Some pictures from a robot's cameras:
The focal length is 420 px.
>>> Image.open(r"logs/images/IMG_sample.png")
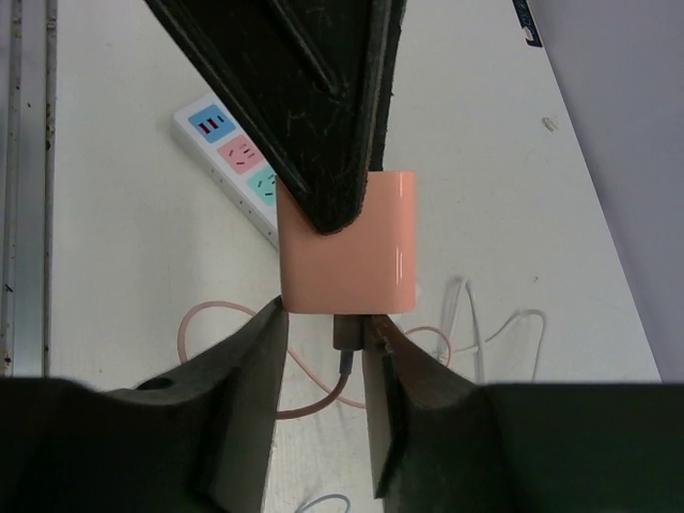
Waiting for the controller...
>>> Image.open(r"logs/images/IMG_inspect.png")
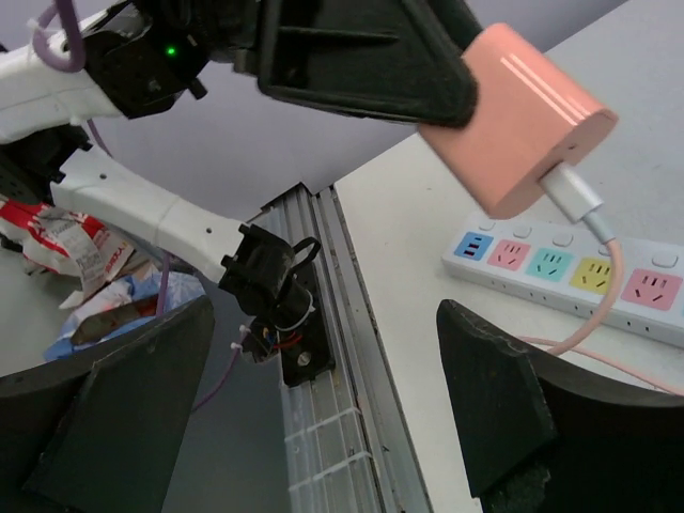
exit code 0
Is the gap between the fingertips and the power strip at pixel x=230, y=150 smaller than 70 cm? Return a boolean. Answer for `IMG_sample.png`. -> True
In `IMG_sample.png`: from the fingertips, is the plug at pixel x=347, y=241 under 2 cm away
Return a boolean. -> False
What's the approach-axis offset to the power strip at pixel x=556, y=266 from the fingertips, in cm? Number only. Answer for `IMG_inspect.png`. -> 16.3
